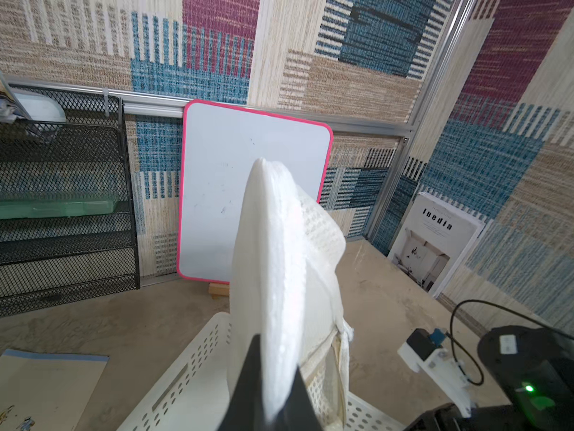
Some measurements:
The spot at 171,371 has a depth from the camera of 36.6 cm.
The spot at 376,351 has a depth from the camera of 53.6 cm.
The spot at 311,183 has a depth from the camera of 46.9 cm.
